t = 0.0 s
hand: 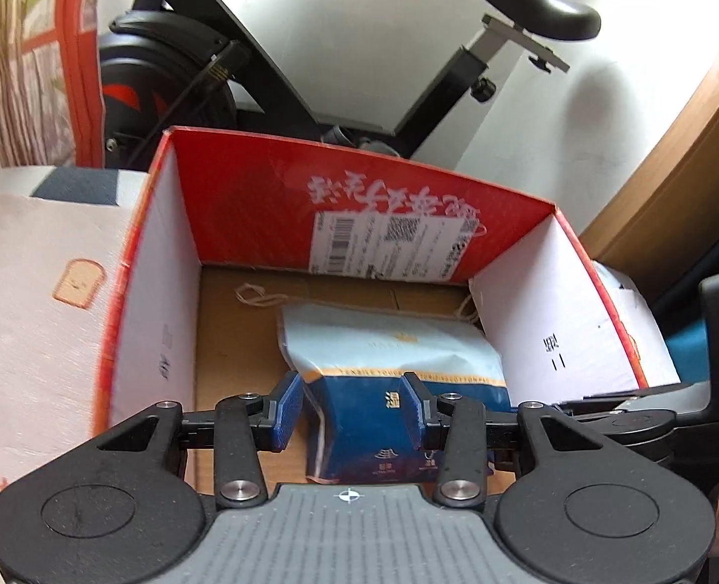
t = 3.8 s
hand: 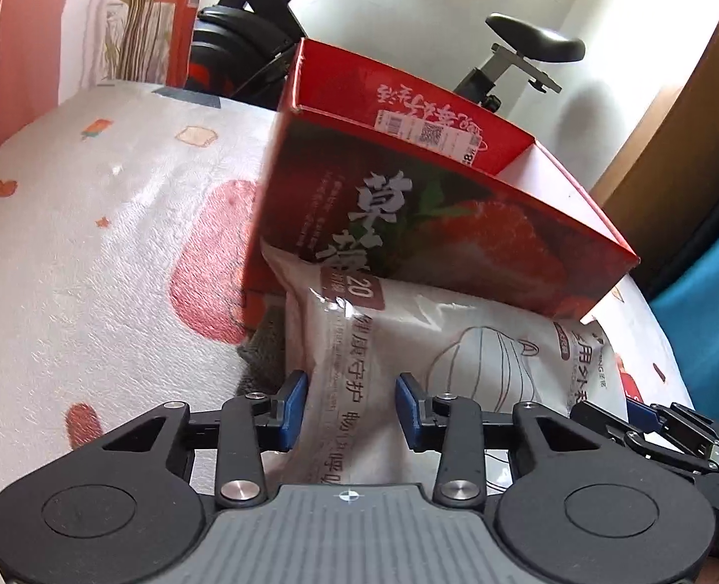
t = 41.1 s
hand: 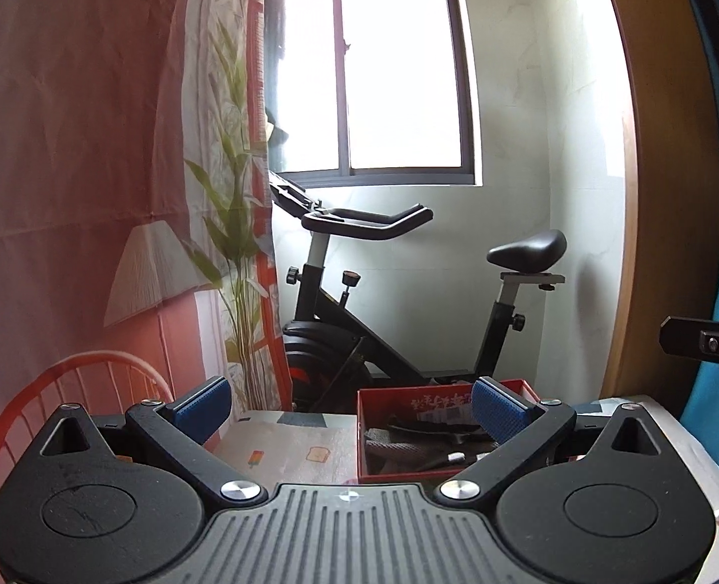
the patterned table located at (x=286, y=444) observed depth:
0.664 meters
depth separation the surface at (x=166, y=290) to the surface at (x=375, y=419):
0.124 meters
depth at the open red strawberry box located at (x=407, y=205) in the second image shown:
0.201 meters
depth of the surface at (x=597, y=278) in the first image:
0.244 meters
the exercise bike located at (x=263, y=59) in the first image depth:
0.558 meters
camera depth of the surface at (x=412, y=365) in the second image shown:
0.153 meters
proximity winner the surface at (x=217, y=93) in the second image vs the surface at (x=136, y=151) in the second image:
The surface at (x=136, y=151) in the second image
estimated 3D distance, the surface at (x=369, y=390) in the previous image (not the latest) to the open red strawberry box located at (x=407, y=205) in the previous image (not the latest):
0.106 meters
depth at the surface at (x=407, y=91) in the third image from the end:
0.878 meters
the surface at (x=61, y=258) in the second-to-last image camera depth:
0.188 meters
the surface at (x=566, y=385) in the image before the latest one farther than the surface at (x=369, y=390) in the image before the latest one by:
0.063 meters
